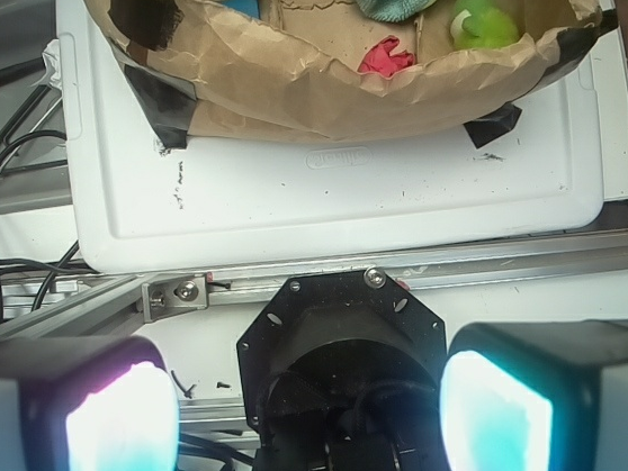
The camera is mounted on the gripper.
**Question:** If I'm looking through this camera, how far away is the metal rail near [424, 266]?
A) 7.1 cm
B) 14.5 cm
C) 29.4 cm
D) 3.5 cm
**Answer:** C

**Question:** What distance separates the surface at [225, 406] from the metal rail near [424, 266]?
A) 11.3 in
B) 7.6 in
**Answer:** B

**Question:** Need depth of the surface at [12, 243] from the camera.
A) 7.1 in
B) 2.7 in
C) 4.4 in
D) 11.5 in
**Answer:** D

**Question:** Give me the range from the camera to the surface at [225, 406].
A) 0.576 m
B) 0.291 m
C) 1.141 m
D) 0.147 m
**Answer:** B

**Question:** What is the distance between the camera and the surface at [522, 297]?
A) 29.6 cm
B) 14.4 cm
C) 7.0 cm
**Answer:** A

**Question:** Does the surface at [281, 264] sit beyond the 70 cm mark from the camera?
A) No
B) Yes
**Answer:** A

